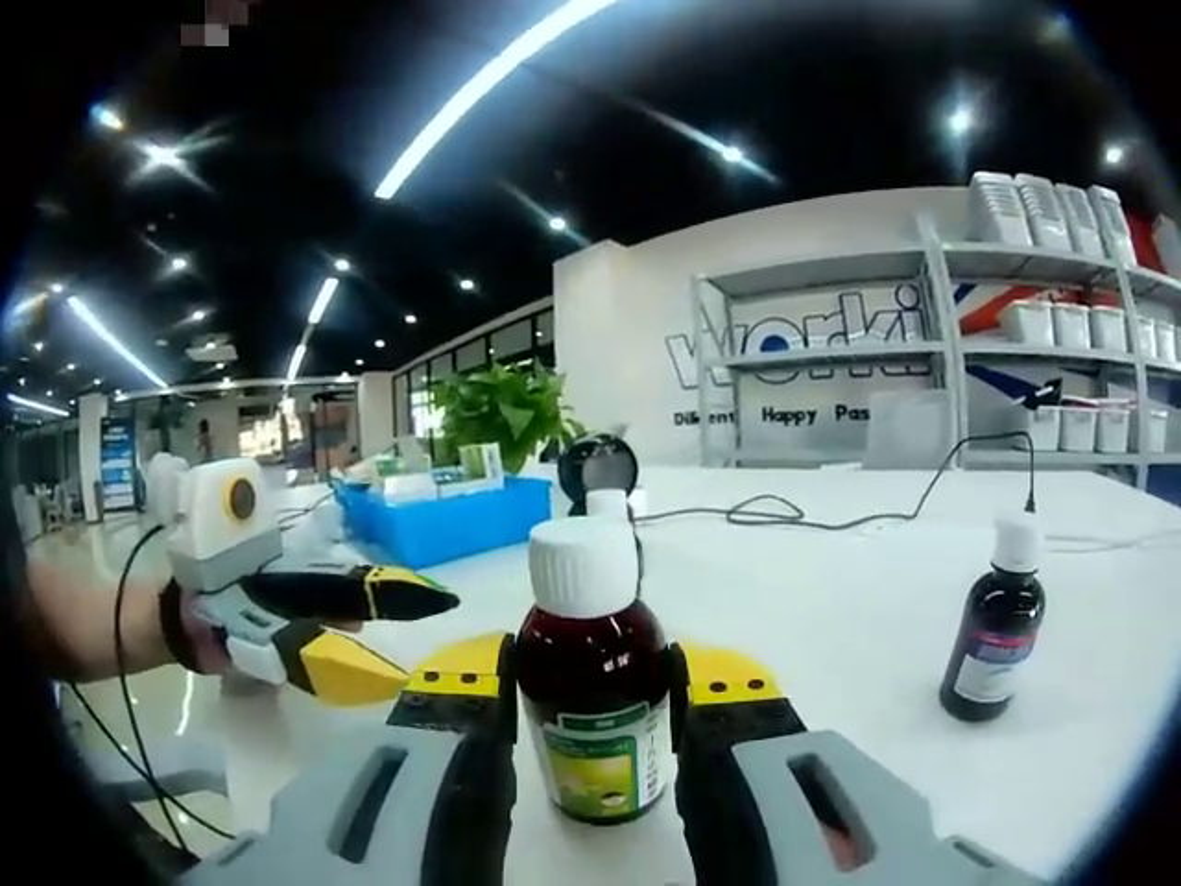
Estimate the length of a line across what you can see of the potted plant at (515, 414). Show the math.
Physical size ≈ 25.9 cm
Opposite edges: (443, 438), (559, 401)
Size in the image = √((559 − 443)² + (438 − 401)²) = 122 px
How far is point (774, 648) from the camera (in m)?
0.212
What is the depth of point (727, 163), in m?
2.121
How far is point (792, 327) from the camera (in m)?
2.395
